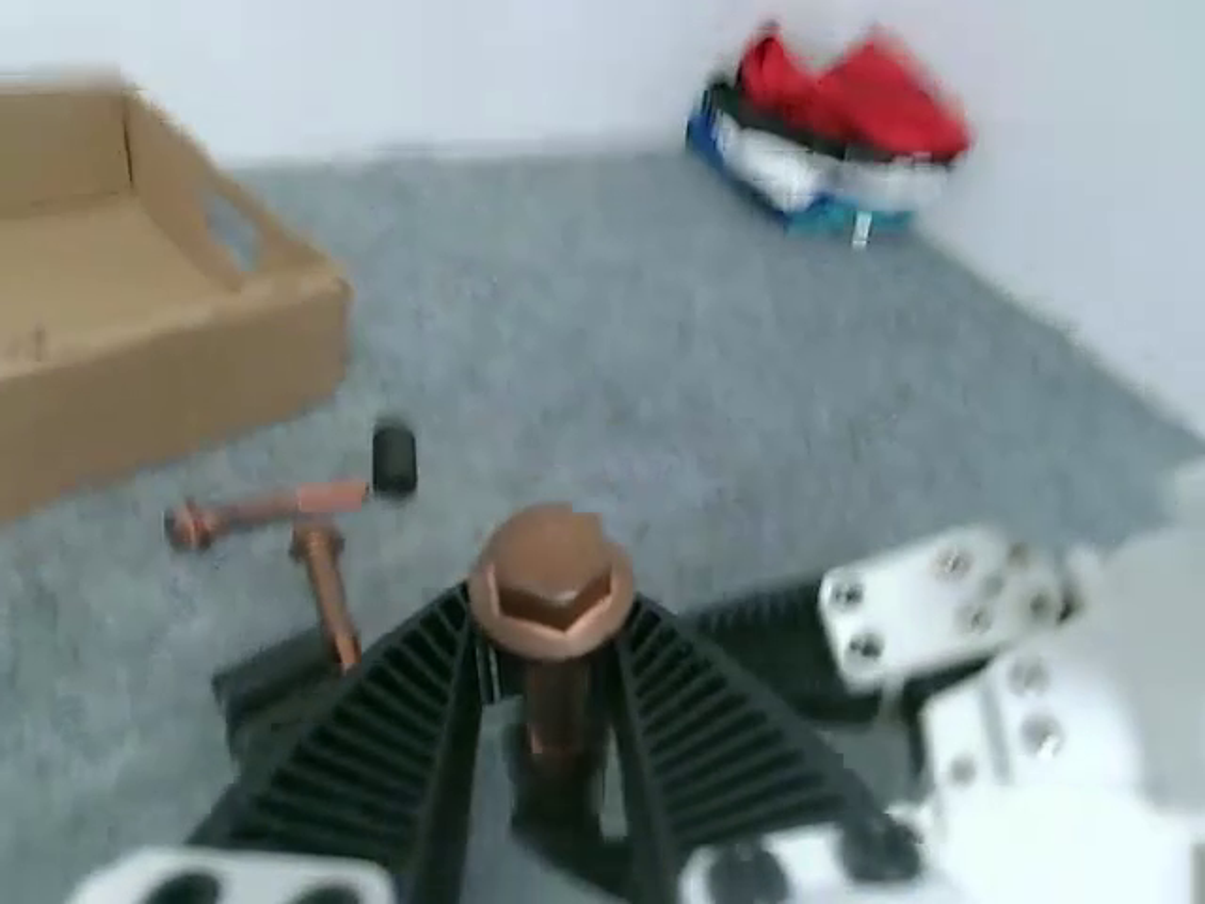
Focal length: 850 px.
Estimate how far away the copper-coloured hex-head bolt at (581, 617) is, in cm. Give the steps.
True span ≈ 1.7 cm
Opposite edges: (508, 649), (633, 596)
Span in the image = √((633 − 508)² + (649 − 596)²) = 136 px
Depth = focal length × true span ÷ span in the image = 850 × 1.7 ÷ 136 = 10.6 cm
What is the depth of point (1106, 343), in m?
0.643
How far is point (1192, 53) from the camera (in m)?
0.548
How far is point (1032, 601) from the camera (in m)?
0.141
